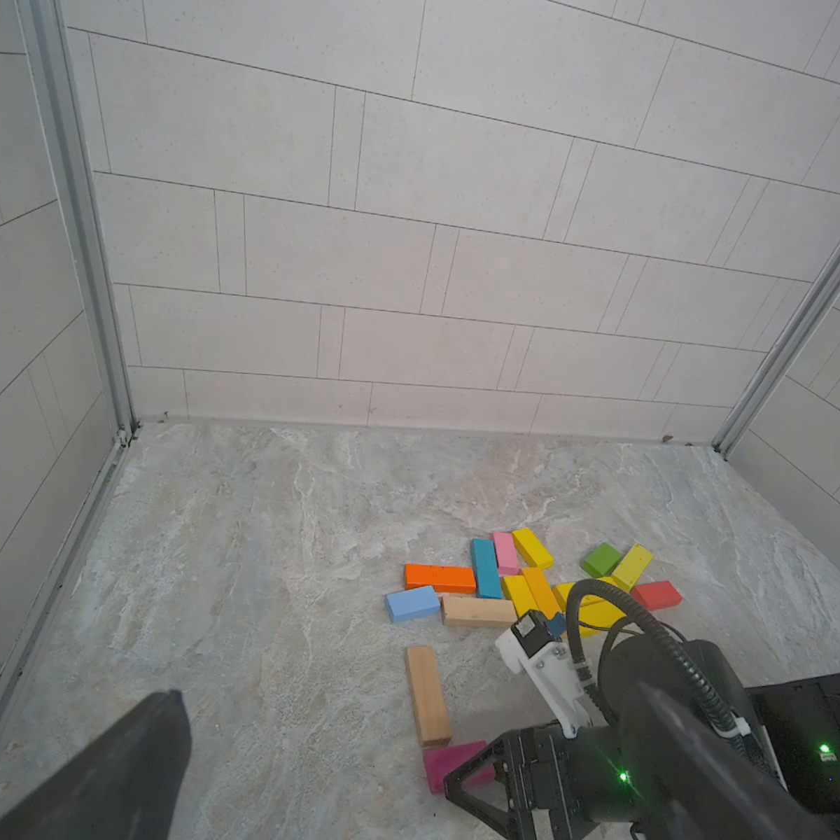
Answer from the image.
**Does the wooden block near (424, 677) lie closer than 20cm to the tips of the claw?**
nope

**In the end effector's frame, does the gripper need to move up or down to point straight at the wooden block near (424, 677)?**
down

